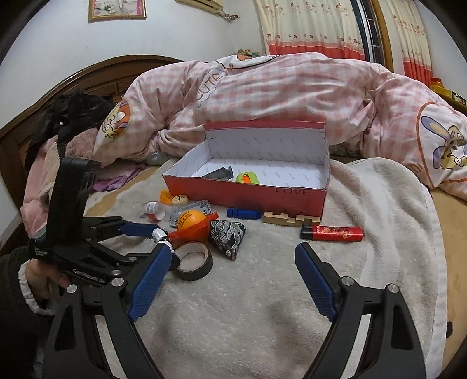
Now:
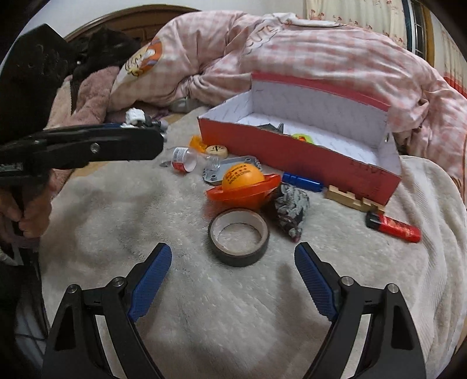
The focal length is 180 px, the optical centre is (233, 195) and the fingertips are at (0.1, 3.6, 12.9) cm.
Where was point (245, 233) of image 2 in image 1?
[196, 258]
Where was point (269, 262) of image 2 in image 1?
[213, 276]
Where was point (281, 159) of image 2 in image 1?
[226, 199]
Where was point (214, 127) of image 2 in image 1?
[176, 181]
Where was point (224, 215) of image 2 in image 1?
[180, 247]
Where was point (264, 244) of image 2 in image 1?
[205, 263]
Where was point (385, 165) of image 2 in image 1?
[324, 179]
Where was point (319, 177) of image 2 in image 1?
[258, 207]
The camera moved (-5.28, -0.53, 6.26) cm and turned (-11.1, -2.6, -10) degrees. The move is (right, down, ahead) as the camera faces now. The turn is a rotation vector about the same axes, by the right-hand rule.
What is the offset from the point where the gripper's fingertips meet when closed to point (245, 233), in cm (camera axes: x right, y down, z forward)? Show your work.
Same point in image 1: (196, 258)
Lens distortion: too large to triangulate
Estimated depth: about 15.3 cm
Right of the camera = (x - centre x) * depth / focal length = (245 - 233) * 15.3 / 180 = 1.0 cm
Down from the camera = (y - centre y) * depth / focal length = (233 - 195) * 15.3 / 180 = 3.2 cm
Offset = (right, down, depth) - fingertips = (1.0, 3.2, 15.3) - (0.1, 3.6, 12.9) = (0.9, -0.4, 2.4) cm
If I closed now, would that point be between the fingertips? no
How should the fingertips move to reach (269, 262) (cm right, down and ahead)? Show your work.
Same point in image 1: (213, 276)
Lens distortion: too large to triangulate
Estimated depth: about 13.2 cm
Right of the camera: about 2.8 cm
Down from the camera: about 5.2 cm
Offset = (right, down, depth) - fingertips = (2.8, 5.2, 13.2) - (0.1, 3.6, 12.9) = (2.7, 1.6, 0.3) cm
If I closed now, would that point be between the fingertips? maybe
